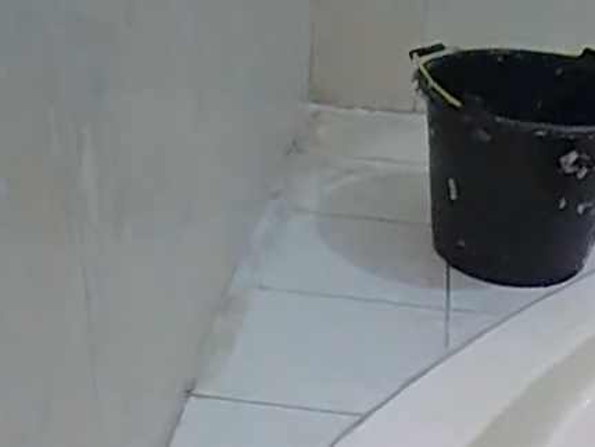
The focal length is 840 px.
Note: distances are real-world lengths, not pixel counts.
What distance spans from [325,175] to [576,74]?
0.397 meters

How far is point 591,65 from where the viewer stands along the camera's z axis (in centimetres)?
107.4

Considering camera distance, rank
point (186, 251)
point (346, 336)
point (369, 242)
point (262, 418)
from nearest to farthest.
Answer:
1. point (262, 418)
2. point (346, 336)
3. point (369, 242)
4. point (186, 251)

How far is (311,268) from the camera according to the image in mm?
1016

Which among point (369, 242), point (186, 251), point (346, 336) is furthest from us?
point (186, 251)

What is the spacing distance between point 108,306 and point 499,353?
0.600 metres

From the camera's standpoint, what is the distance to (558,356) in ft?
2.906

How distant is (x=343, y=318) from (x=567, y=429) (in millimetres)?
266

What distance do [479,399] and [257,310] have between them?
0.267 m

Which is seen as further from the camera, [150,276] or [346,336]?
[150,276]

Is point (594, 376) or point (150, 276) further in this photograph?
point (150, 276)

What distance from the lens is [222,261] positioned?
1.288 m

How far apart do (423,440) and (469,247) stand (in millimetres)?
308

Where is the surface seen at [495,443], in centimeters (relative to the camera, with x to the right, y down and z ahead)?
(18.8, 20.9, 78.9)

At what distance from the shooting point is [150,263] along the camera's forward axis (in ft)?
3.995

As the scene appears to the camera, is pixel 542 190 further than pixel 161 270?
No

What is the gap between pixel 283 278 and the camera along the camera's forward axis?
0.989m

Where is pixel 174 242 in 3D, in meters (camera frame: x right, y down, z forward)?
(-0.175, 0.027, 1.195)

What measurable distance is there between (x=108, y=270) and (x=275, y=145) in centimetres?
30.2

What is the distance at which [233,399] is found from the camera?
0.814m

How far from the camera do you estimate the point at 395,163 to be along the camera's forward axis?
4.411ft

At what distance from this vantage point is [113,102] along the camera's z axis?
3.011 ft

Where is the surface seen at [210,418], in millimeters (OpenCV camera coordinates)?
(-81, 182, 784)
